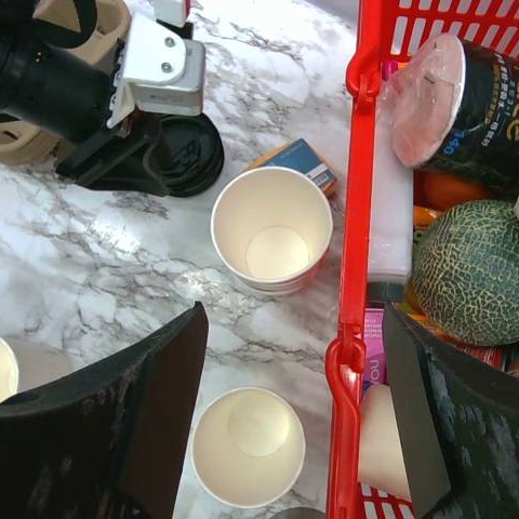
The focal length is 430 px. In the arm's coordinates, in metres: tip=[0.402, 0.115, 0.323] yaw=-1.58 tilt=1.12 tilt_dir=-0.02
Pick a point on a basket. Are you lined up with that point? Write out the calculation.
Basket: at (518, 27)
Spot straight below the gripper: (295, 353)
Error right in the image ≈ 0.189 m
Error up in the image ≈ 0.263 m
Image right, in the arm's axes = (cos(yaw), sin(yaw)) = (cos(-1.58), sin(-1.58)) = (-0.009, -1.000)
Image up, in the arm's axes = (-sin(yaw), cos(yaw)) = (1.000, -0.009)
Move = error right × image right + error up × image up = 0.189 × (-0.009, -1.000) + 0.263 × (1.000, -0.009) = (0.261, -0.191) m
Goal = tip + move = (0.402, 0.115) + (0.261, -0.191) = (0.663, -0.076) m
Distance to move = √(0.261² + (-0.191)²) = 0.323 m
Lined up (within 0.02 m)? 0.323 ≥ 0.02, so no
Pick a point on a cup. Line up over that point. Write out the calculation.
Cup: at (270, 226)
Spot straight below the gripper: (295, 353)
Error right in the image ≈ -0.024 m
Error up in the image ≈ 0.119 m
Image right, in the arm's axes = (cos(yaw), sin(yaw)) = (cos(-1.58), sin(-1.58)) = (-0.009, -1.000)
Image up, in the arm's axes = (-sin(yaw), cos(yaw)) = (1.000, -0.009)
Move = error right × image right + error up × image up = -0.024 × (-0.009, -1.000) + 0.119 × (1.000, -0.009) = (0.119, 0.023) m
Goal = tip + move = (0.402, 0.115) + (0.119, 0.023) = (0.521, 0.138) m
Distance to move = √(0.119² + 0.023²) = 0.121 m
Lined up before moving (within 0.02 m)? 0.121 ≥ 0.02, so no
